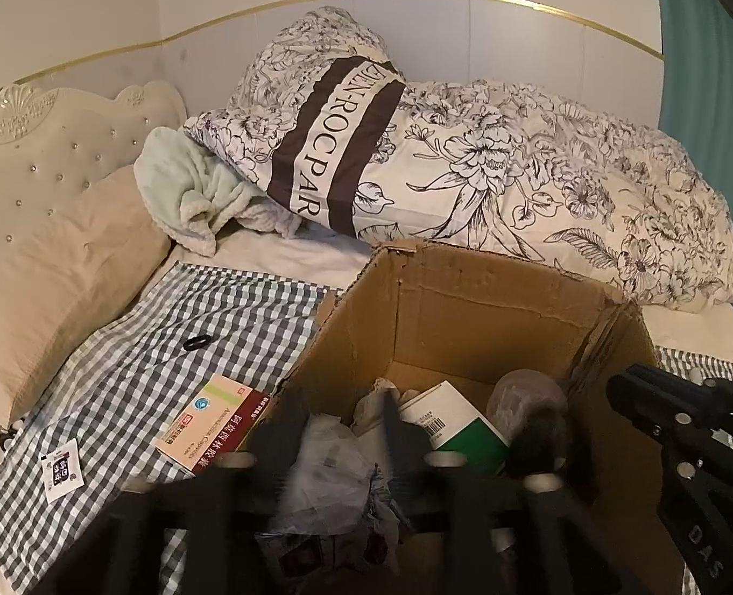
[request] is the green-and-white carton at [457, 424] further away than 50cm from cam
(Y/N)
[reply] N.
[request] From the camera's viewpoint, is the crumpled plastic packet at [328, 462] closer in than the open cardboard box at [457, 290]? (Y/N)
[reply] Y.
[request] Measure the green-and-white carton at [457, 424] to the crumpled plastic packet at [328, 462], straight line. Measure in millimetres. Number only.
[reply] 104
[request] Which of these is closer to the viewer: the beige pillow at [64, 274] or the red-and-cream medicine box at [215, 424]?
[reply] red-and-cream medicine box
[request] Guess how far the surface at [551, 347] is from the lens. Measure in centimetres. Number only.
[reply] 27
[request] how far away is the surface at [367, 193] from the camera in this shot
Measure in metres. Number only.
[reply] 0.42
